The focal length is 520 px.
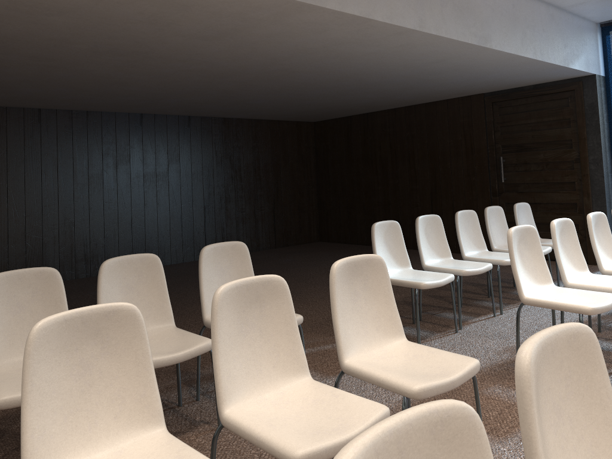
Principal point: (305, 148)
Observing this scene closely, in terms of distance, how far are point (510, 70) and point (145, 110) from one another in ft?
17.2

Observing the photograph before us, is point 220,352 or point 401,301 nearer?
point 220,352

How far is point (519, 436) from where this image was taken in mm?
2510

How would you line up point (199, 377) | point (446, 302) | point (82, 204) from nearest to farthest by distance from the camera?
1. point (199, 377)
2. point (446, 302)
3. point (82, 204)

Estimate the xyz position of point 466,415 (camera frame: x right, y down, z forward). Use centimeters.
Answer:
(27, 45, 88)

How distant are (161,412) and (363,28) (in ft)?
10.5

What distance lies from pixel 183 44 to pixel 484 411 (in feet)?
11.3

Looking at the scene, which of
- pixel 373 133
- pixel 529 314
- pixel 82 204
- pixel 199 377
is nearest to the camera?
pixel 199 377

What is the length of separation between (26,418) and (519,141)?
724cm

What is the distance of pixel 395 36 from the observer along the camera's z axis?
4.48 m

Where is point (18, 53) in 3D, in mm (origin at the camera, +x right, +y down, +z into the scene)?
(-2445, -808, 4450)

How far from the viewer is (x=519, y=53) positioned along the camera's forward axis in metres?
5.44

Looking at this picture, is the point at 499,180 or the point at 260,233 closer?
the point at 499,180

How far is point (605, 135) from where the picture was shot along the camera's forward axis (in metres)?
6.83

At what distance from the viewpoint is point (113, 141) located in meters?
8.08

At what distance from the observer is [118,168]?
810 cm

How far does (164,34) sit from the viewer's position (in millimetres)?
4092

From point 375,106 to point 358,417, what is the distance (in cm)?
740

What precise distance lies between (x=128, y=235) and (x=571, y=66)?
664 cm

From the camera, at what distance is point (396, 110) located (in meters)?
9.21

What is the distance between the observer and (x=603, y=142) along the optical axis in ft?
22.2

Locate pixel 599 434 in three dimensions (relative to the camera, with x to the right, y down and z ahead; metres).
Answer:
(0.70, 0.69, 1.26)

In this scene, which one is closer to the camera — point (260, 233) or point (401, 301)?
point (401, 301)
